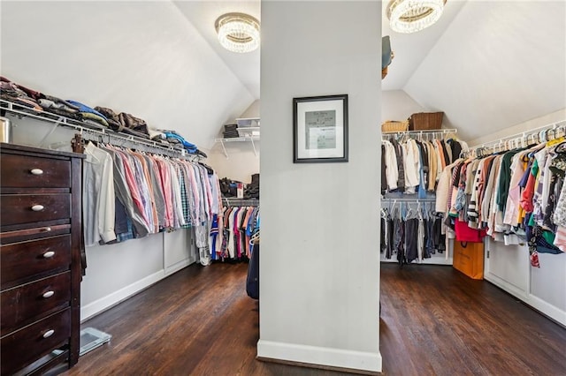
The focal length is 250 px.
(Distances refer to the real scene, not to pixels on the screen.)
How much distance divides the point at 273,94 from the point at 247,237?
8.07 ft

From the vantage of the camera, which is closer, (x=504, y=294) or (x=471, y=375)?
(x=471, y=375)

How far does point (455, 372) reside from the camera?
4.79 feet

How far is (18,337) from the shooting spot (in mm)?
1226

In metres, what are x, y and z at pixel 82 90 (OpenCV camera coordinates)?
(-1.62, -0.79, 2.02)

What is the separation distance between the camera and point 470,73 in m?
2.58

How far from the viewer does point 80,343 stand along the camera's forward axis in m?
1.71

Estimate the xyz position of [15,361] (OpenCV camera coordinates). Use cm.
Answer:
(-131, 85, 122)

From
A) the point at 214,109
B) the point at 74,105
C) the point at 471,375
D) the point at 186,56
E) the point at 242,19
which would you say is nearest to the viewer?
the point at 471,375

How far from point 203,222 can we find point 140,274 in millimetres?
898

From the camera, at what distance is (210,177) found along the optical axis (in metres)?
3.32

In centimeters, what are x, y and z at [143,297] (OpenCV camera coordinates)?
(-139, 110, 249)

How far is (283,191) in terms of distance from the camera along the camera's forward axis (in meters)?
1.56

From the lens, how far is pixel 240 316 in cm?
213

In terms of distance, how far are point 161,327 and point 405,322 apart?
6.41 feet

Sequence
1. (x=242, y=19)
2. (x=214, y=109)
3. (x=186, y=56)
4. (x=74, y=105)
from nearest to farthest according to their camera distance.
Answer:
(x=74, y=105) → (x=242, y=19) → (x=186, y=56) → (x=214, y=109)

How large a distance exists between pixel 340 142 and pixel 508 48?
1851 millimetres

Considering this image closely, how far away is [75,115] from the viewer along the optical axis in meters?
1.82

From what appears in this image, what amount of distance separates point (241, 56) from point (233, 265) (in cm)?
276

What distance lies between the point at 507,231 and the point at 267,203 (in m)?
2.03

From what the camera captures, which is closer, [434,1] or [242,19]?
[434,1]

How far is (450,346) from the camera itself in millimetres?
1698
